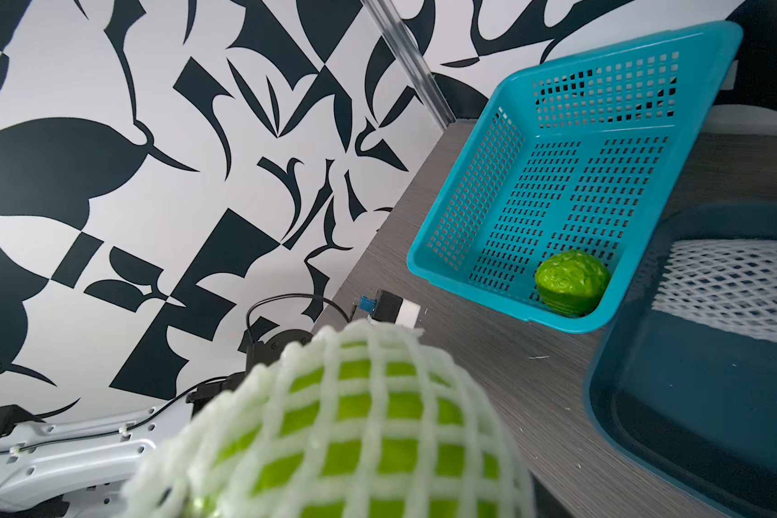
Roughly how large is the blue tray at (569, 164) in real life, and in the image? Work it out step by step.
True size ~ 34.7 cm
Edges: (499, 310), (622, 43)
Size in pixels = sqrt((622 - 499)**2 + (310 - 43)**2) = 294 px
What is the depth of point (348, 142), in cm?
67.3
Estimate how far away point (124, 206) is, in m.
0.522
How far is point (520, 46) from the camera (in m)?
0.484
